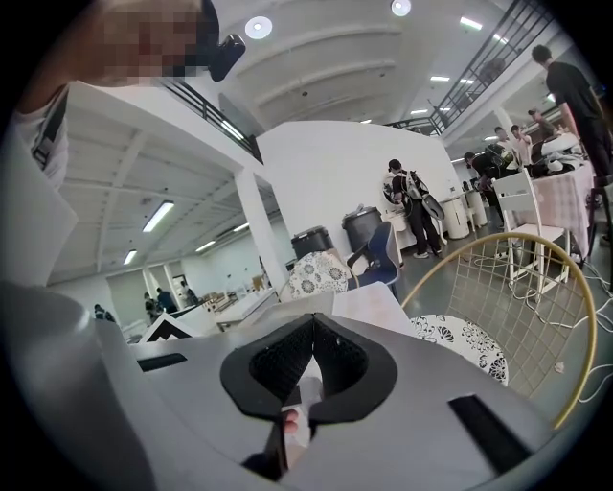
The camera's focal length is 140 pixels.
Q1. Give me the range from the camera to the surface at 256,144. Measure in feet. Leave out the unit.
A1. 9.5

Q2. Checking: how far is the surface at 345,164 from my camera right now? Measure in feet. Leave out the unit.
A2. 8.4

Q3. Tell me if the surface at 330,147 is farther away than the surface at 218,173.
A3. yes

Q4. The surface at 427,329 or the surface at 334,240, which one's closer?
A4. surface at 427,329

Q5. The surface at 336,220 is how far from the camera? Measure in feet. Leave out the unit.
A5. 8.8

